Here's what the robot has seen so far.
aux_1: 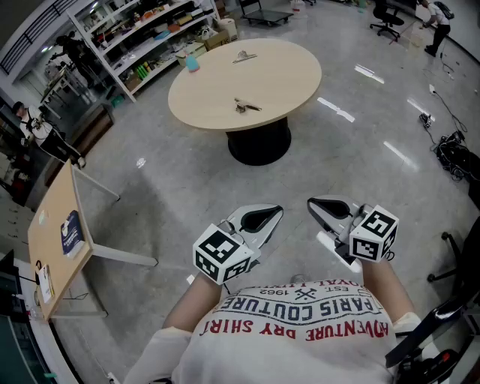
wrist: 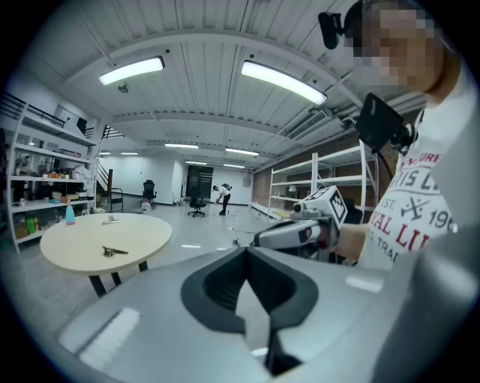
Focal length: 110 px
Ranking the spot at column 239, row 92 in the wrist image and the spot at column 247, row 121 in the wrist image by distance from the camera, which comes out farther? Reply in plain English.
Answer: Looks like the spot at column 247, row 121 in the wrist image.
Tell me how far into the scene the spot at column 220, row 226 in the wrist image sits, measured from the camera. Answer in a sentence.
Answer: The spot at column 220, row 226 in the wrist image sits about 10.6 feet away.
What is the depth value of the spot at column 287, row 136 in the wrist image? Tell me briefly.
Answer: Maybe 9.3 feet.
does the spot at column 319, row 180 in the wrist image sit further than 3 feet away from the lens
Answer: Yep
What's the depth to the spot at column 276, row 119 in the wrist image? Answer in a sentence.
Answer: The depth is 8.0 feet.
